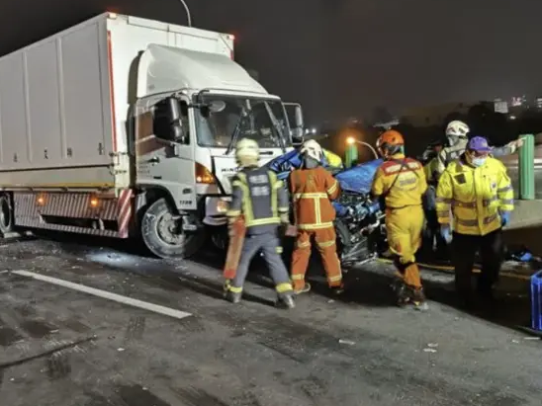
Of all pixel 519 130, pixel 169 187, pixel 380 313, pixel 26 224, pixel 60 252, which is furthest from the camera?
pixel 519 130

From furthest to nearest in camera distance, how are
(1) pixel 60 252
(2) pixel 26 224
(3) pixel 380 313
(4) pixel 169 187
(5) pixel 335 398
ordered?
(2) pixel 26 224 → (1) pixel 60 252 → (4) pixel 169 187 → (3) pixel 380 313 → (5) pixel 335 398

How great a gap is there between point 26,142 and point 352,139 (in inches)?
267

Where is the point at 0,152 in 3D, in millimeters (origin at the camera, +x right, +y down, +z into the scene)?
(-6108, -1140, 14003)

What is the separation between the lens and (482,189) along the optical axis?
19.0 feet

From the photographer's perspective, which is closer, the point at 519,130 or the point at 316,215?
the point at 316,215

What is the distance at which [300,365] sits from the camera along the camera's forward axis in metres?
4.63

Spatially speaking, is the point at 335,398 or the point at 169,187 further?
the point at 169,187

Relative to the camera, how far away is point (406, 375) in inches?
170

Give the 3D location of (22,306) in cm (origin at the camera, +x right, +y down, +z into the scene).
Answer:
(-277, 116, 689)

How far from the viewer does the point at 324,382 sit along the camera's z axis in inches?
168

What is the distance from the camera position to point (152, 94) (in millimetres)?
9704

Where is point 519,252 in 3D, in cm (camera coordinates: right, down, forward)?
(331, 66, 804)

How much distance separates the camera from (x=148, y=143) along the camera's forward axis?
9668 millimetres

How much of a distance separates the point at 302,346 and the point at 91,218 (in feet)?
23.2

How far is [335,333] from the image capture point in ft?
17.8

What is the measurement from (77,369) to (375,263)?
193 inches

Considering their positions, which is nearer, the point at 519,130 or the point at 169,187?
the point at 169,187

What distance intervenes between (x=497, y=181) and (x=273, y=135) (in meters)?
4.48

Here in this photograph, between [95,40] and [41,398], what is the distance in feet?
24.1

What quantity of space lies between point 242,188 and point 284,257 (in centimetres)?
272

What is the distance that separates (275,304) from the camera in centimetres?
656

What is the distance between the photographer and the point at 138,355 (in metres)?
5.04
